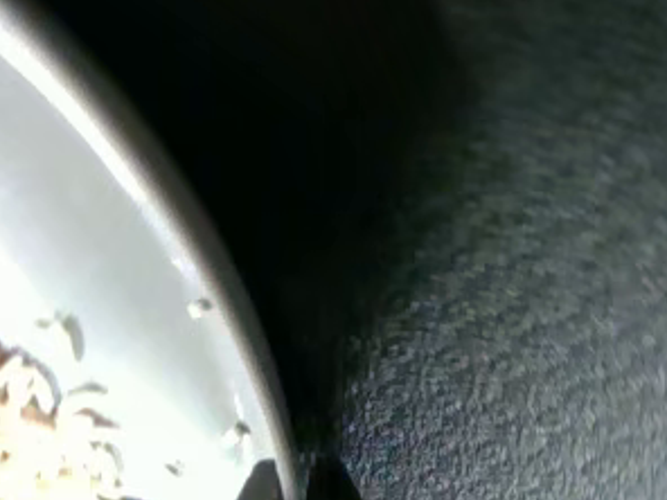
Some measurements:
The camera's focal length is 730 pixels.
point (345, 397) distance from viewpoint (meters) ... 0.10
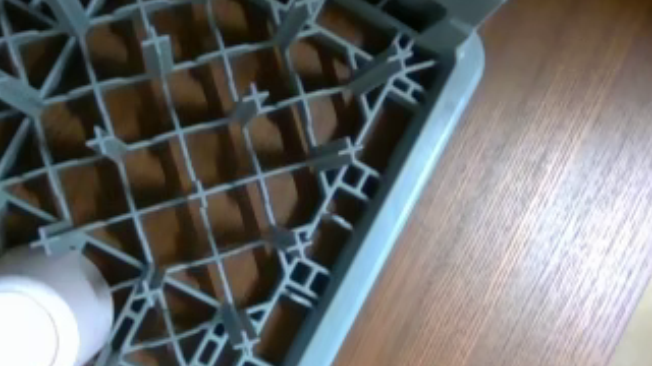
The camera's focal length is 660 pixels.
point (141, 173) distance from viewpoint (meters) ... 0.39
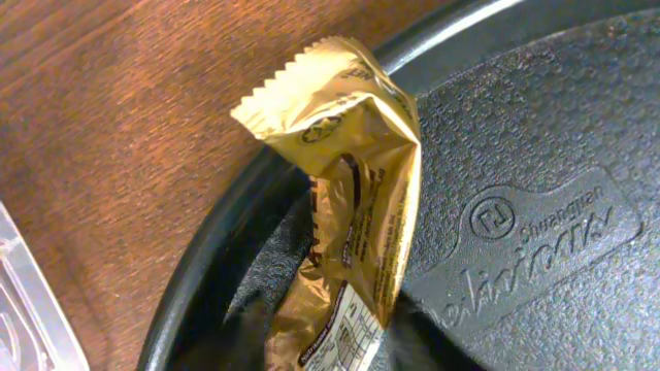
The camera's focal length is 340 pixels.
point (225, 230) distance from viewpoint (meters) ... 0.10
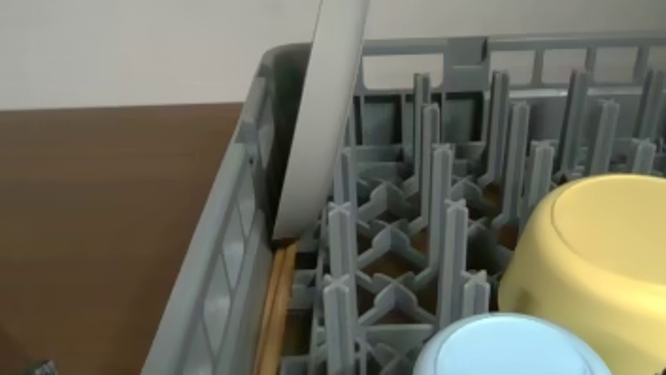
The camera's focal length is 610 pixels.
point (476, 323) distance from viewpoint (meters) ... 0.19
